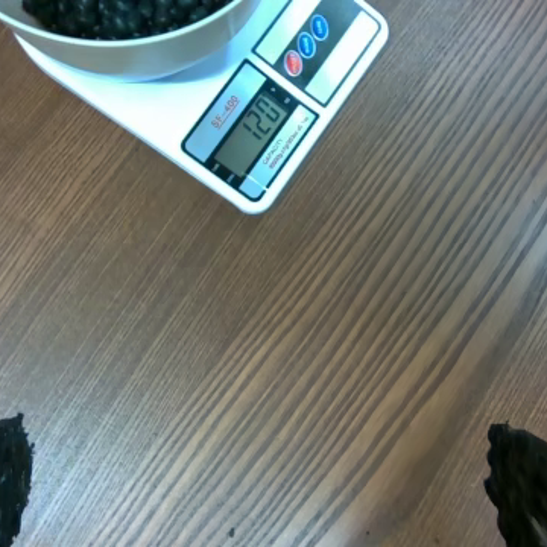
Query: Does the hand's line of travel pass the scale at (233, 116) at a distance of 4.8 centimeters or less?
Result: Yes.
Query: Measure the sideways offset of the bowl at (139, 60) from the jaws.
Result: I need to move sideways to line up with the bowl at (139, 60), and the move is 6 centimeters left.
